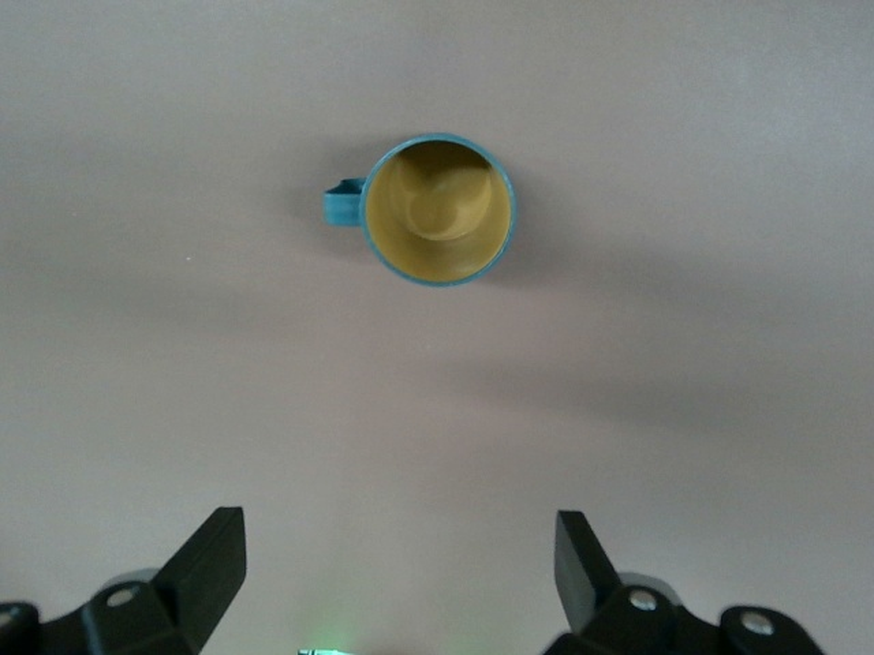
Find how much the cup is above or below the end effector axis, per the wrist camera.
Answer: Up 120mm
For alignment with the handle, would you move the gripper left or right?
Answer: Left
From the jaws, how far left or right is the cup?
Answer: Right 7mm
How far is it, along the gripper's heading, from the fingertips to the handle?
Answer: 143mm
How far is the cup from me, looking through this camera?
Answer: 372mm
